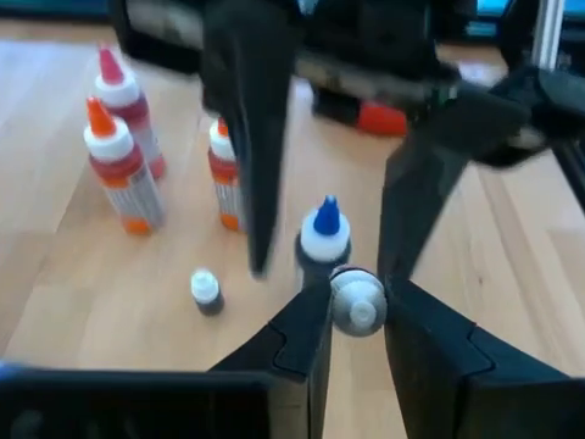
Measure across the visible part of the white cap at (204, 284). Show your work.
Real size ≈ 2.5 cm
Edge pixels: (204, 268), (204, 304)
Size in pixels = 304 - 268 = 36 px
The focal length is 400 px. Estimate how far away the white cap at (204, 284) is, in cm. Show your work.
Distance = focal length * real size / size in pixels = 400 * 2.5 / 36 = 27.8 cm
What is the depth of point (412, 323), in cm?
7.8
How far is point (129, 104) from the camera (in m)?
0.294
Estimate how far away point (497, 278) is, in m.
0.325
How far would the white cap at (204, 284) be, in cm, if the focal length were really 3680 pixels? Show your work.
Distance = focal length * real size / size in pixels = 3680 * 2.5 / 36 = 255.6 cm
